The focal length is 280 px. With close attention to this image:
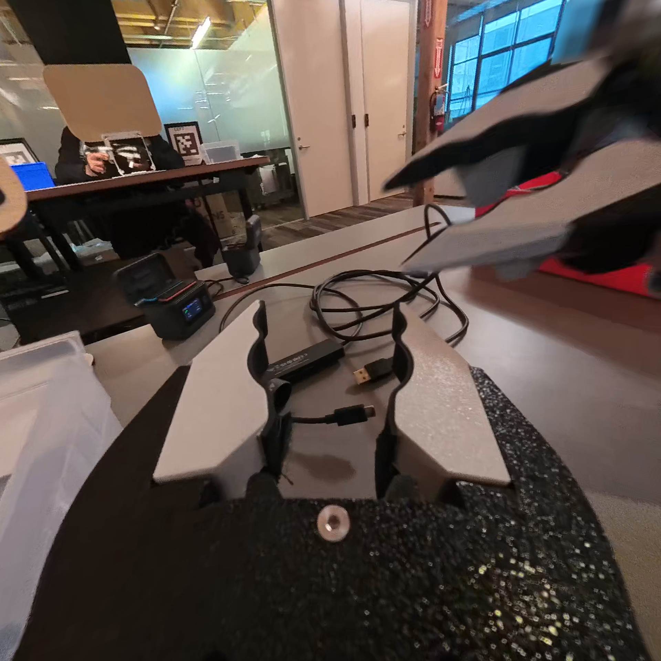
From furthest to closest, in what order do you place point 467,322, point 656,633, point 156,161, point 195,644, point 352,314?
point 156,161, point 352,314, point 467,322, point 656,633, point 195,644

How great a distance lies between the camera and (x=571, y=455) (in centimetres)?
17.6

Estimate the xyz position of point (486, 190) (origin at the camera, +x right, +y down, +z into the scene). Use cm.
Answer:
(9.6, -8.6, 17.1)

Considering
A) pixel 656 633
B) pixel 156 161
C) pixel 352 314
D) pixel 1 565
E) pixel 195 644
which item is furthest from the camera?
pixel 156 161

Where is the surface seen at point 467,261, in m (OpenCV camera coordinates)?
(0.062, -0.031, 0.126)

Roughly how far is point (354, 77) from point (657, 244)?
4.903 meters

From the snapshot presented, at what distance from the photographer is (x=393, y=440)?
0.238 ft

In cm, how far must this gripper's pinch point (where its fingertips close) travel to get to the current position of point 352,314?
20.0

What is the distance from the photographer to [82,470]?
148 mm

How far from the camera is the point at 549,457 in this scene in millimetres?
65

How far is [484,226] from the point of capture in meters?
0.117

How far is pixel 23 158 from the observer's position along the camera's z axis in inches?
67.58

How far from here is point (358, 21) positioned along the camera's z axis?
3474mm

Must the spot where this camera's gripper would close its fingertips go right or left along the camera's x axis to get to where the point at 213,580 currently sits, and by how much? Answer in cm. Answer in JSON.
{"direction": "left", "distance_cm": 1.8}

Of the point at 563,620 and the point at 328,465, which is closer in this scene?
the point at 563,620

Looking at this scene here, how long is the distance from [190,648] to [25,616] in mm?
113

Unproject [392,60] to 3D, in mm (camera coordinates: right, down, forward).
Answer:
(879, -3843, 3946)

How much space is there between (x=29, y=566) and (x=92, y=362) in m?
0.288

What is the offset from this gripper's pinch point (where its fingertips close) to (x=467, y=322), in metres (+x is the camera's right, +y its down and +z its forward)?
(0.146, 0.007, 0.145)

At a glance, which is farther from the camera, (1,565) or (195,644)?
(1,565)

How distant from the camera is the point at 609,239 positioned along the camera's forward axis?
0.108 metres

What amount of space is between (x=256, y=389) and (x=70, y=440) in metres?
0.135

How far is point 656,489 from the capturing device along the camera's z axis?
0.155 metres

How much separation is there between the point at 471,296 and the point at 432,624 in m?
0.365

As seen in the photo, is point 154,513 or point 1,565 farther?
point 1,565

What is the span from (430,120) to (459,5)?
262.4cm

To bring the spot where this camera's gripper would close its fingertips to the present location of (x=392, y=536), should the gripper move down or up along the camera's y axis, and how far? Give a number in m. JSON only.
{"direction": "down", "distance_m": 0.051}
